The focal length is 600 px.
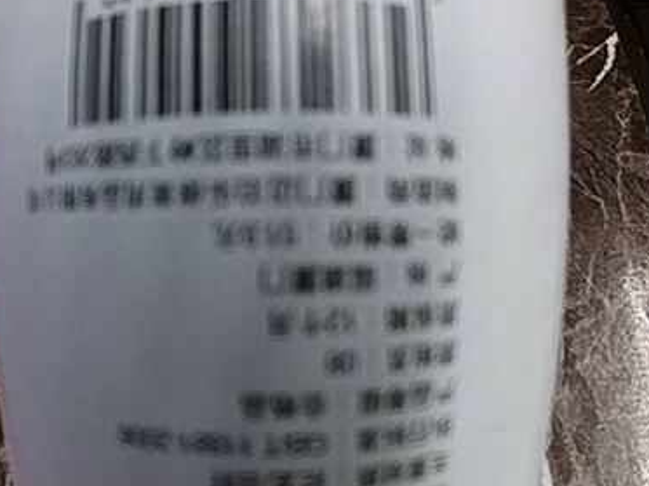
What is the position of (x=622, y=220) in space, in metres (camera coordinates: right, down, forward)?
(0.152, -0.012, 0.280)

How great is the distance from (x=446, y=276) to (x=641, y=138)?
1.013ft

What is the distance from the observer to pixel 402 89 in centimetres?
4.5

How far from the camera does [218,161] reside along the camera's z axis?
0.141 ft

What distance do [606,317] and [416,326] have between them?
9.81 inches

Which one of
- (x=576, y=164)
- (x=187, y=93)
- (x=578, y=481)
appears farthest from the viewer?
(x=576, y=164)

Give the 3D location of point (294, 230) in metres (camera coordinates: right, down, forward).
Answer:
(-0.002, -0.001, 0.044)

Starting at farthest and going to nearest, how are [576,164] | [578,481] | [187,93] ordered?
1. [576,164]
2. [578,481]
3. [187,93]

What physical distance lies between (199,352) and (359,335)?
0.040 ft

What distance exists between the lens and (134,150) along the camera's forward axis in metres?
0.044

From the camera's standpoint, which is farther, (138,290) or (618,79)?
(618,79)

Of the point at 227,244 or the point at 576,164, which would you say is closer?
the point at 227,244

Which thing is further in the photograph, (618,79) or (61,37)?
(618,79)

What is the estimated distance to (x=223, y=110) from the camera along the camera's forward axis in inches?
1.68

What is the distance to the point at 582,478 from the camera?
22.8 centimetres

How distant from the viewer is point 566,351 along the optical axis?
258 mm

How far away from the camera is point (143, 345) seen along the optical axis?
0.045 m

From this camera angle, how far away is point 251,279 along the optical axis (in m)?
0.044

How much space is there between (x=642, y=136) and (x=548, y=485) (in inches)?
7.61

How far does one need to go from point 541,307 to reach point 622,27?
368 millimetres

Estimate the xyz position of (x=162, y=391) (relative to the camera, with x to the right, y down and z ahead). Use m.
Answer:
(-0.013, 0.012, 0.045)

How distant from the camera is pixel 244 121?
0.043m
